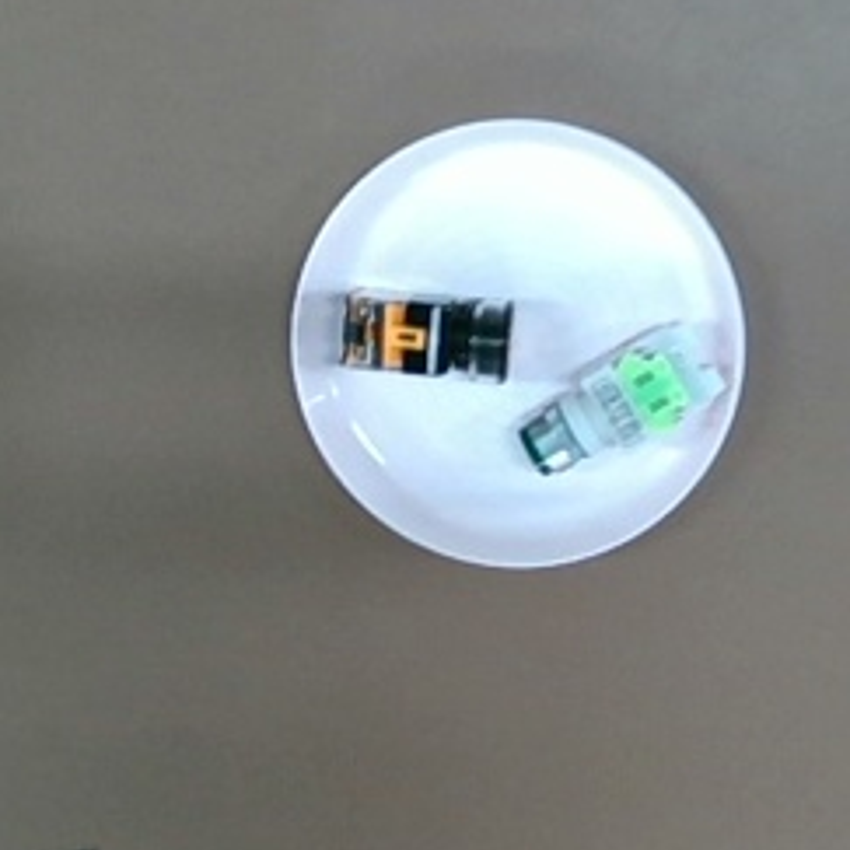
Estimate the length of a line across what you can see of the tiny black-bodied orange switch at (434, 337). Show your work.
True size ≈ 6.5 cm
Opposite edges: (345, 330), (509, 343)
Size in pixels = √((509 − 345)² + (343 − 330)²) = 165 px
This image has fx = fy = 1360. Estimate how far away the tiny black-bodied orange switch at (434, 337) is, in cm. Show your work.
Depth = focal length × true size ÷ size in pixels = 1360 × 6.5 ÷ 165 = 53.6 cm
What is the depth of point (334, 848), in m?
0.607
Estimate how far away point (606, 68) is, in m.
0.549
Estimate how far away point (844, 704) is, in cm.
58.9
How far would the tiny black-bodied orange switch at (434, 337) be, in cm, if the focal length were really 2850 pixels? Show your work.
Depth = focal length × true size ÷ size in pixels = 2850 × 6.5 ÷ 165 = 112.3 cm
